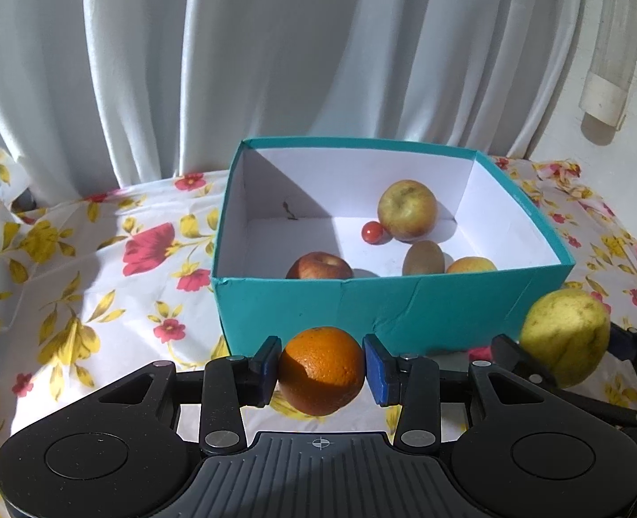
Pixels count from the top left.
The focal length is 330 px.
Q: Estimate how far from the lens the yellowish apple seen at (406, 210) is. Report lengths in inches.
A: About 13.9 inches
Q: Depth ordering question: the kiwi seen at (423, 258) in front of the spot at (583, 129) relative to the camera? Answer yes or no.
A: Yes
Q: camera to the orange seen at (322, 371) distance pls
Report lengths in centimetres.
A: About 11.9 centimetres
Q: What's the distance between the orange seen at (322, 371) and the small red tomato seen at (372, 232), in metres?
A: About 0.270 metres
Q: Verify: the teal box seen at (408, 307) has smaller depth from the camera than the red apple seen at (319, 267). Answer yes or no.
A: Yes
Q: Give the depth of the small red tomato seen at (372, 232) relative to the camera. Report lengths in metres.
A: About 0.372 metres
